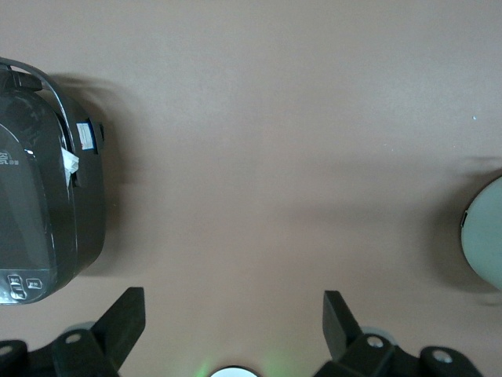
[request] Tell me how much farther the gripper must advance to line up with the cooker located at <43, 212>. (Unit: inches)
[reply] Close to 10.6 in.
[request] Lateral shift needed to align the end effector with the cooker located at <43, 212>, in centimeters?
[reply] That's 29.2 cm to the left.
